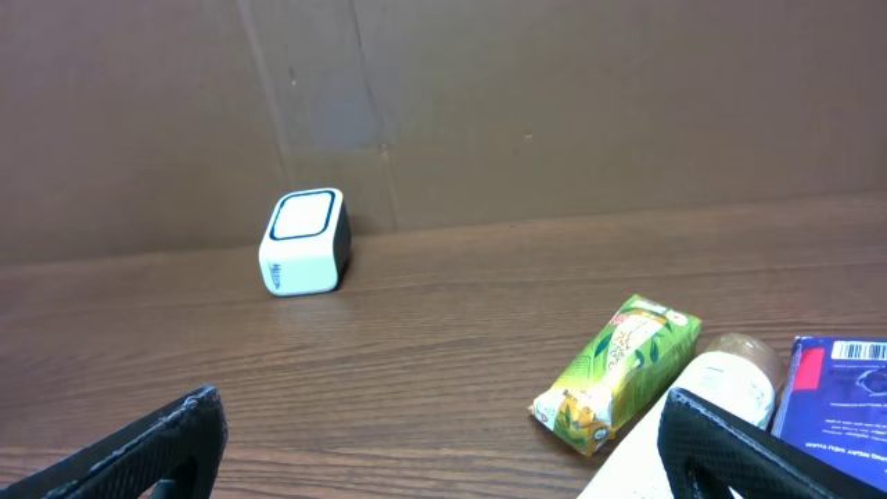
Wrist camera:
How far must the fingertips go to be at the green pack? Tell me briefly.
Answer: Something like 0.222 meters.
